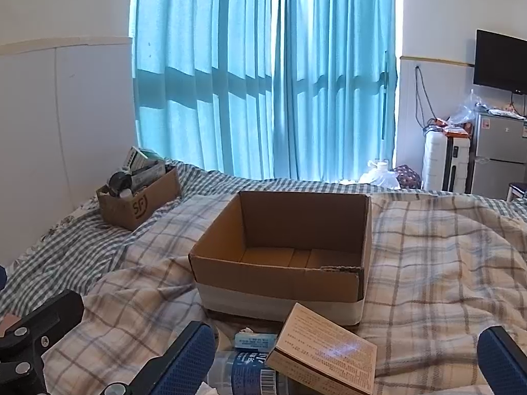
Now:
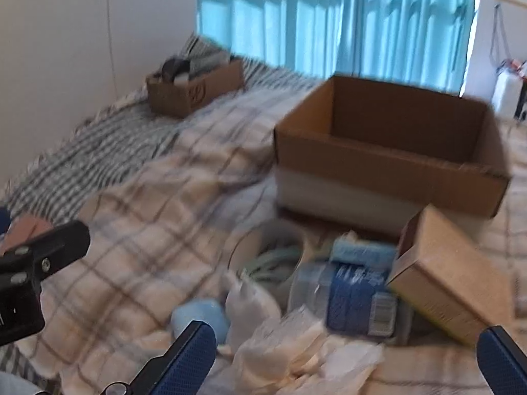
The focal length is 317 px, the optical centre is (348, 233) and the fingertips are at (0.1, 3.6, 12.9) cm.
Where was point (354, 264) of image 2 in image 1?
[250, 350]
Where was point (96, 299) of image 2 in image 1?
[80, 384]
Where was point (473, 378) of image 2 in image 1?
out of view
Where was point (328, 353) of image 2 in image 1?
out of view
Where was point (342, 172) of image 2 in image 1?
[239, 283]
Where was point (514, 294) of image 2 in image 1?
[384, 357]
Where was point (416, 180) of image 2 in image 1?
[292, 282]
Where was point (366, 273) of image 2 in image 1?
[257, 355]
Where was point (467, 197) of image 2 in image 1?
[332, 290]
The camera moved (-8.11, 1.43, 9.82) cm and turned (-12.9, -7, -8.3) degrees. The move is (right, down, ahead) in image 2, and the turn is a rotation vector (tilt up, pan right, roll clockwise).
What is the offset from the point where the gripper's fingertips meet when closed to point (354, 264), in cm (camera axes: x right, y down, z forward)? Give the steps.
In image 1: (250, 350)
Lens distortion: too large to triangulate
Depth by eye ≈ 24.4 cm
Right of the camera = (x - centre x) * depth / focal length = (354 - 348) * 24.4 / 317 = 0.5 cm
Down from the camera = (y - centre y) * depth / focal length = (264 - 233) * 24.4 / 317 = 2.4 cm
From the fingertips = (right, down, depth) - fingertips = (0.5, 2.4, 24.4) - (0.1, 3.6, 12.9) = (0.4, -1.2, 11.5) cm
Between the fingers? no
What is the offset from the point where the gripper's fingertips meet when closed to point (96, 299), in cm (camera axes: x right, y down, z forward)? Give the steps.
In image 1: (80, 384)
Lens distortion: too large to triangulate
Depth by eye ≈ 21.8 cm
Right of the camera ≈ -23.2 cm
Down from the camera ≈ 6.0 cm
From the fingertips = (right, down, depth) - fingertips = (-23.2, 6.0, 21.8) - (0.1, 3.6, 12.9) = (-23.3, 2.4, 8.9) cm
Between the fingers? no
